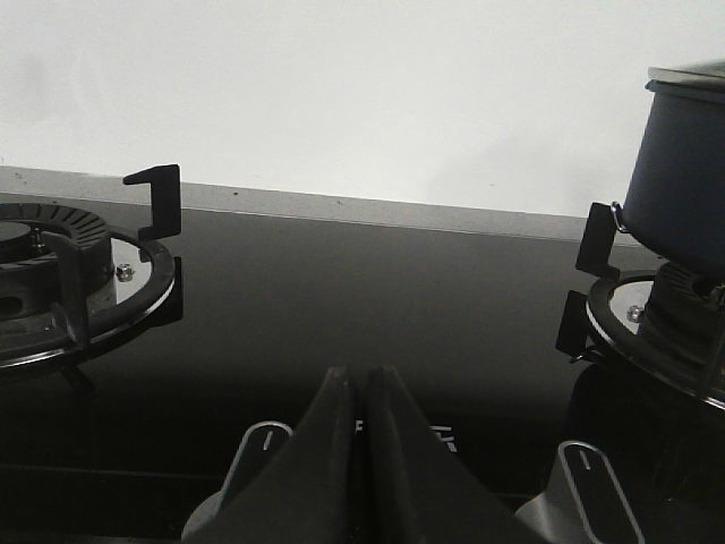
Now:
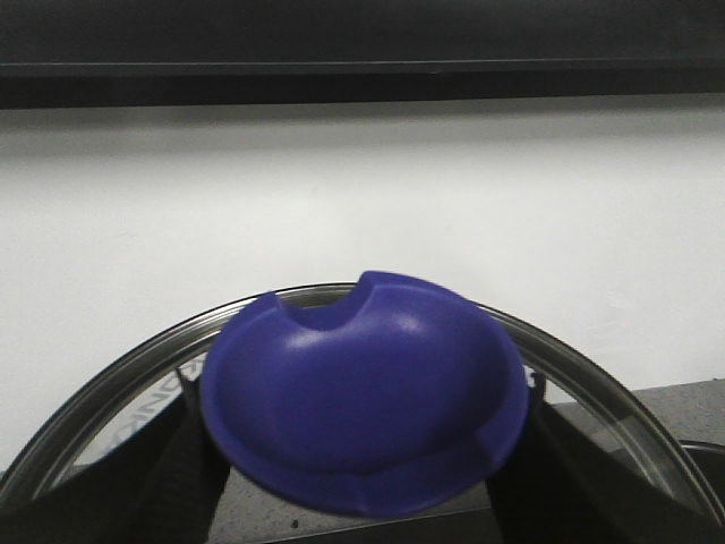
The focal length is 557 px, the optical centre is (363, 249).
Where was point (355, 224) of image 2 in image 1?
out of view
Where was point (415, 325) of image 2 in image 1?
out of view
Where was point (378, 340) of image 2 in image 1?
out of view
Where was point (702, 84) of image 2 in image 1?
out of view
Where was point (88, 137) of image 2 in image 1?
out of view
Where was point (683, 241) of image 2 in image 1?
out of view
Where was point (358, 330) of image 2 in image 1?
out of view
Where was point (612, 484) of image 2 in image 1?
on the gripper
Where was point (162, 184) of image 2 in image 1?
out of view
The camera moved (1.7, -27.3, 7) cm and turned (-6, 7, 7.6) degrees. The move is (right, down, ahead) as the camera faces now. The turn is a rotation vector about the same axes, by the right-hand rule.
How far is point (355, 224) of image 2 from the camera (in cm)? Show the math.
Same point in image 1: out of view, so can't triangulate
Estimated depth ≈ 41.4 cm
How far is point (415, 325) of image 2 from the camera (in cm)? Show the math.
Same point in image 1: out of view, so can't triangulate
Estimated depth ≈ 11.3 cm
